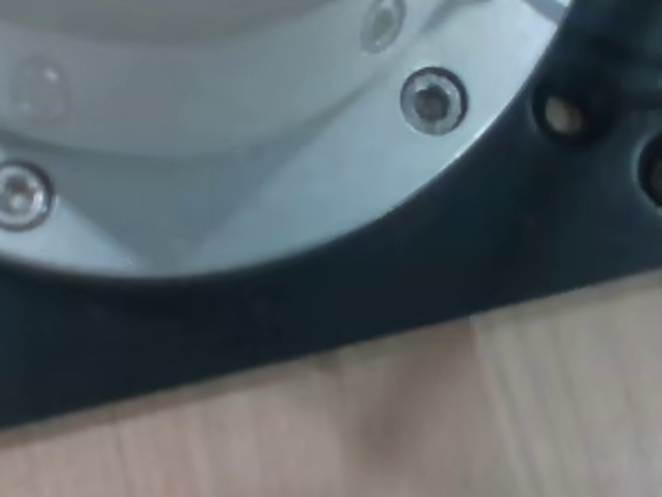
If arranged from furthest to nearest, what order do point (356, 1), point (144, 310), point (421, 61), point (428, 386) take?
point (428, 386) > point (144, 310) > point (421, 61) > point (356, 1)

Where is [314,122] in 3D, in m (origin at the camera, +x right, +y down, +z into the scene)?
(-0.002, -0.012, 0.127)

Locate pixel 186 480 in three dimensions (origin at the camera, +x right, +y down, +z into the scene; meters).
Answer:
(-0.019, 0.031, 0.179)

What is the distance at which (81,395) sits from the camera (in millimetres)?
174

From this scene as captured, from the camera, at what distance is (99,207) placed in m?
0.155

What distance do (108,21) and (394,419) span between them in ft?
0.329

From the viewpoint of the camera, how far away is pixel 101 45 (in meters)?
0.100

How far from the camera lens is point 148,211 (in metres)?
0.156

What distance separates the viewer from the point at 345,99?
12.4cm

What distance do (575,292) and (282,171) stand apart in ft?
0.190

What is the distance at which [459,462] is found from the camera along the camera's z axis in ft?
0.605

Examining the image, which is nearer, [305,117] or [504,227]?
[305,117]

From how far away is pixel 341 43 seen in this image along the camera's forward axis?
0.107 metres

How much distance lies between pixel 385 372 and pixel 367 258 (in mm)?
24

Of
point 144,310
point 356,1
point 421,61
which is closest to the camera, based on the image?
point 356,1

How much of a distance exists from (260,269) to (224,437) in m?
0.028

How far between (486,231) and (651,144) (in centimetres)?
3.2

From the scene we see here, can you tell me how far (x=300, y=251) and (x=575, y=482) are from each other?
53 millimetres

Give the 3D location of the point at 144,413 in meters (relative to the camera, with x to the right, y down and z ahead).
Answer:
(-0.025, 0.022, 0.180)

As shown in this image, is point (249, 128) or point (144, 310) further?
point (144, 310)

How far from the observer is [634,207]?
0.189 m

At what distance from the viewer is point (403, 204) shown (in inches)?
6.65

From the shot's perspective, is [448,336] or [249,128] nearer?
[249,128]
